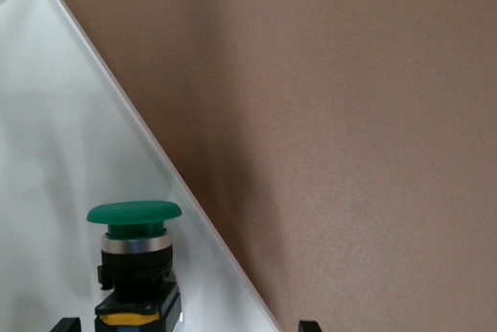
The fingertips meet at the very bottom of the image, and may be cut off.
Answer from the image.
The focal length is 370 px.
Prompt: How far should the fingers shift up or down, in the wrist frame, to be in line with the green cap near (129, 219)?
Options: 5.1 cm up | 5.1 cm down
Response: 5.1 cm up

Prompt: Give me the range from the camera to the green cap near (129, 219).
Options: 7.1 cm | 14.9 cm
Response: 14.9 cm

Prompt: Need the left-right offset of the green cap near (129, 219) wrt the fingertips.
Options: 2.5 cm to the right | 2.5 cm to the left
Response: 2.5 cm to the left

